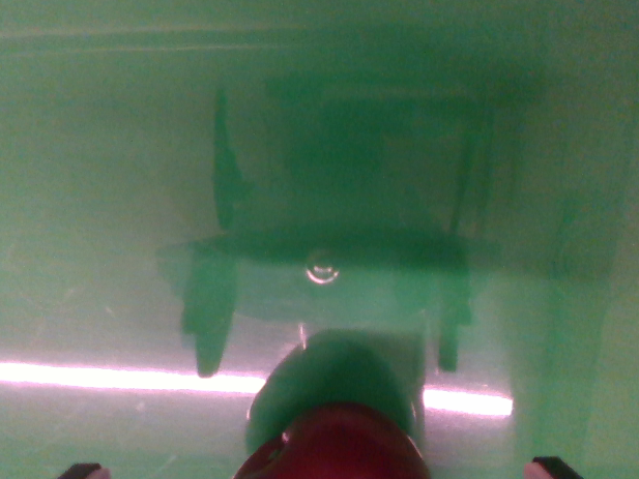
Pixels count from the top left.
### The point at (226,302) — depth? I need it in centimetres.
Approx. 17.6 centimetres

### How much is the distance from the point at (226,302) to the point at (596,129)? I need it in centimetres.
Approx. 10.8 centimetres

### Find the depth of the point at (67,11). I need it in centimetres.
Approx. 16.0 centimetres

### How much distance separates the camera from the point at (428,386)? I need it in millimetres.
Approx. 180 millimetres

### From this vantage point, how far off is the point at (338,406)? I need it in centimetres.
Approx. 17.2 centimetres

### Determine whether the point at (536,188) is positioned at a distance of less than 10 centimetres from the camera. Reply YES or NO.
NO

